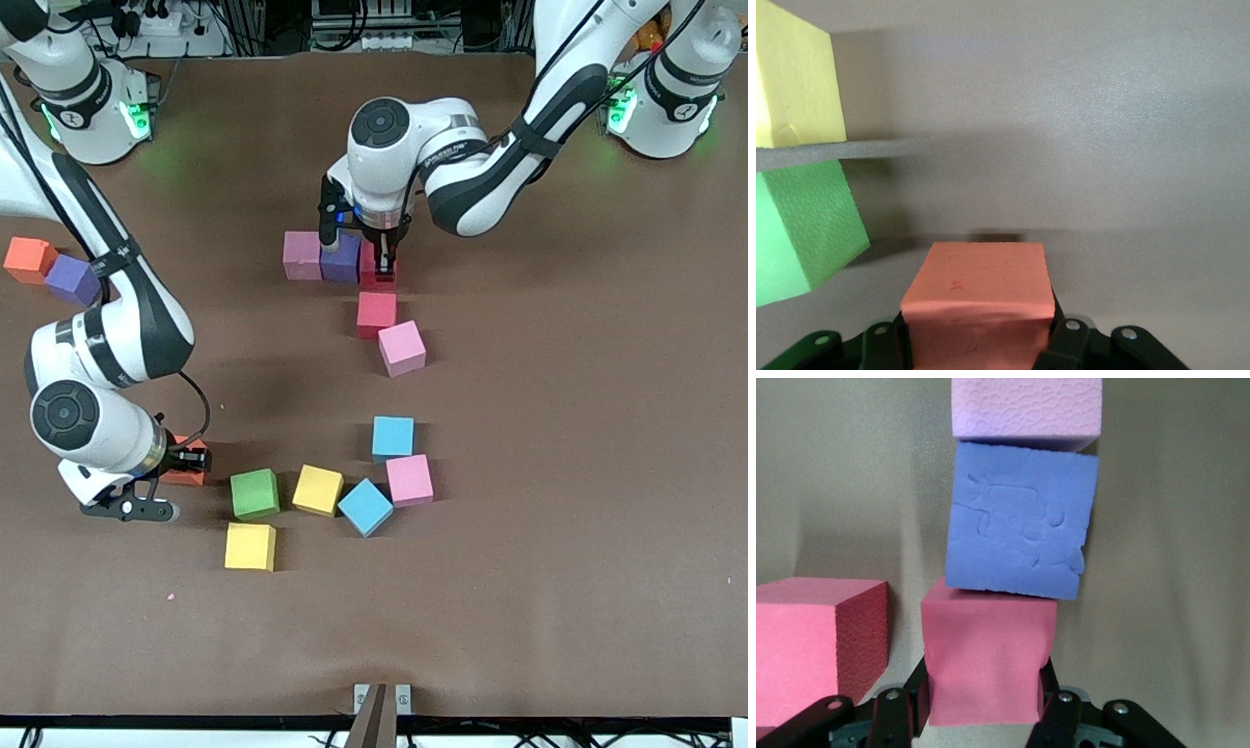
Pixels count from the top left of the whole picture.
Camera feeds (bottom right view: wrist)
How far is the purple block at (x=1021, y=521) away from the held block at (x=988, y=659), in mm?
63
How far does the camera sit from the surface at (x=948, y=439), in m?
0.176
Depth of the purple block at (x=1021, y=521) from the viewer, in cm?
12.6
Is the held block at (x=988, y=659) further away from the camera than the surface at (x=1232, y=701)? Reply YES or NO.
NO
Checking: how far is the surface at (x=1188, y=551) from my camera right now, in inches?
7.4
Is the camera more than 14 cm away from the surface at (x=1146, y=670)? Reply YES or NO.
YES
